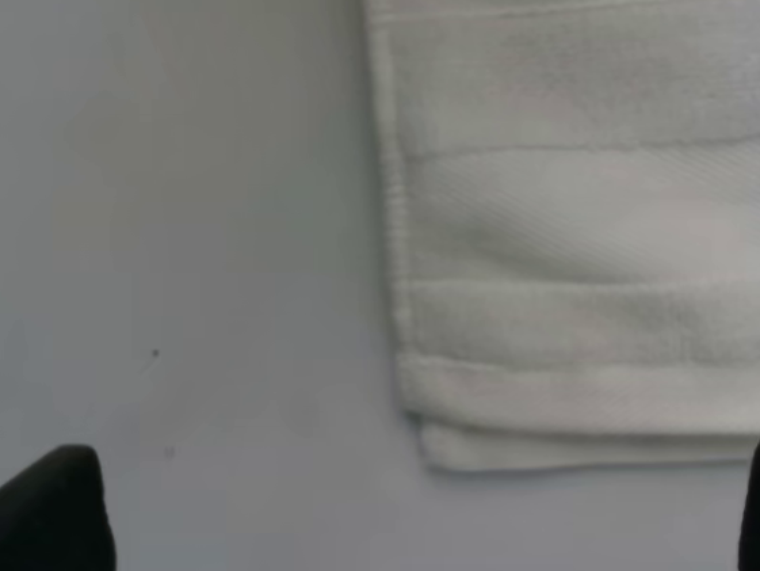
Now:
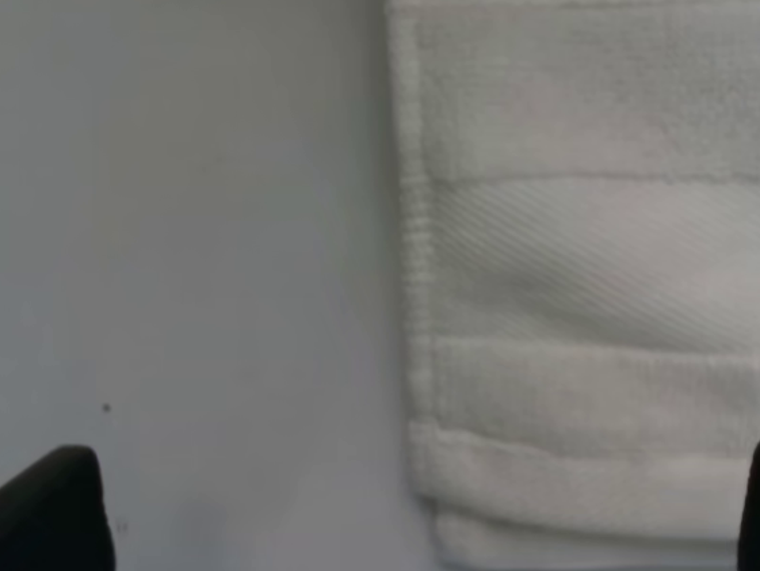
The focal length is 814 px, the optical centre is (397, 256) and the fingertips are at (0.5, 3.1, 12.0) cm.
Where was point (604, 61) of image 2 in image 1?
[536, 58]
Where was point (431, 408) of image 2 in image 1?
[412, 339]
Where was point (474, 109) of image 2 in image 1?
[437, 99]
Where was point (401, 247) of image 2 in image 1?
[383, 211]
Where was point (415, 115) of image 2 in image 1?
[390, 106]
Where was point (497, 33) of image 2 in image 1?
[453, 39]
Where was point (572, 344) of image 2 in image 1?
[519, 281]
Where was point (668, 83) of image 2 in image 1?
[586, 72]
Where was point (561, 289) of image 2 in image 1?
[508, 238]
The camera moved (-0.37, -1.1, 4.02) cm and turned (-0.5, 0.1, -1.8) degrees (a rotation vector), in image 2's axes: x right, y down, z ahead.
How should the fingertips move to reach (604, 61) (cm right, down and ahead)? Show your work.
In image 1: (536, 58)
Lens distortion: small
With the camera's turn undone = (536, 58) rotated by (0.5, -0.1, 1.8) degrees = (541, 55)
Shift in x = 541 − 604 = -63 px
Pixels from centre = 541 − 397 = 144 px
Depth = (focal length × move right − pixels from centre × move ahead) / shift = (814 × (-0.37) − 144 × 4.02) / (-63) = (-301.18 − 578.88) / (-63) = -880.06 / (-63) = 14.0 cm
Right of the camera = (x − centre x) × depth / focal length = (604 − 397) × 14.0 / 814 = 3.6 cm
Down from the camera = (y − centre y) × depth / focal length = (61 − 256) × 14.0 / 814 = -3.4 cm
From the fingertips = (right, down, depth) − fingertips = (3.6, -3.4, 14.0) − (0.5, 3.1, 12.0) = (3.1, -6.5, 2.0) cm
Would the fingertips close on that exact spot? no
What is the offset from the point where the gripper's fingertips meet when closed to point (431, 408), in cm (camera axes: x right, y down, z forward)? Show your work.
In image 1: (412, 339)
Lens distortion: small
With the camera's turn undone = (412, 339) rotated by (0.5, -0.1, 1.8) degrees = (408, 332)
Shift in y = 332 − 408 = -76 px
Pixels from centre = 332 − 256 = 76 px
Depth = (focal length × move down − pixels from centre × move ahead) / shift = (814 × (-1.1) − 76 × 4.02) / (-76) = (-895.4 − 305.52) / (-76) = -1200.92 / (-76) = 15.8 cm
Right of the camera = (x − centre x) × depth / focal length = (431 − 397) × 15.8 / 814 = 0.7 cm
Down from the camera = (y − centre y) × depth / focal length = (408 − 256) × 15.8 / 814 = 3.0 cm
From the fingertips = (right, down, depth) − fingertips = (0.7, 3.0, 15.8) − (0.5, 3.1, 12.0) = (0.2, -0.1, 3.8) cm
Would the fingertips close on that exact spot? no
